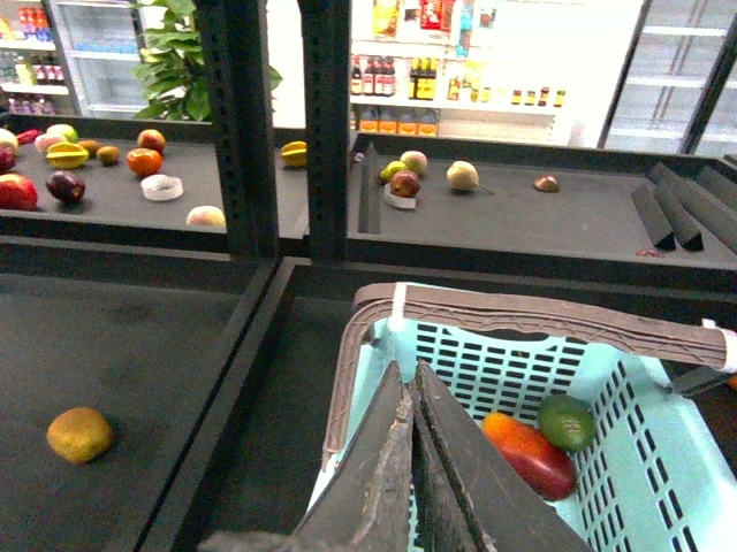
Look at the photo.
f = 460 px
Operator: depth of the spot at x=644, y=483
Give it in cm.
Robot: 39
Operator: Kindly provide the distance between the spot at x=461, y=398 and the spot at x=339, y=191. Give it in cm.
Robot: 39
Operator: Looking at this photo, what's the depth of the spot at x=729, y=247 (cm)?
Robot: 111
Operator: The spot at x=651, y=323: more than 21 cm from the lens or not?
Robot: yes
